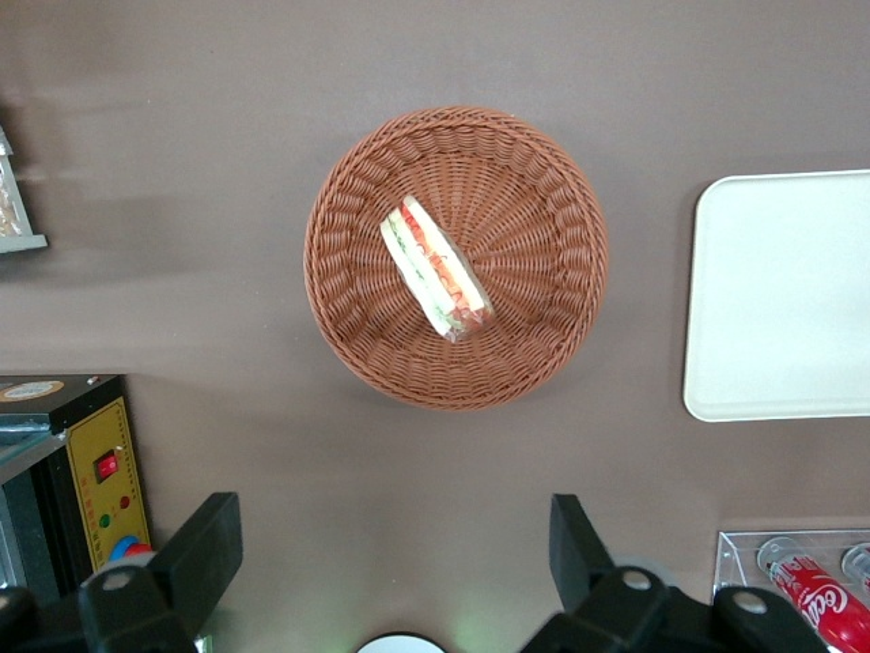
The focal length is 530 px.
The breadth of the reddish-brown woven basket located at (499, 187) is about 292 mm.
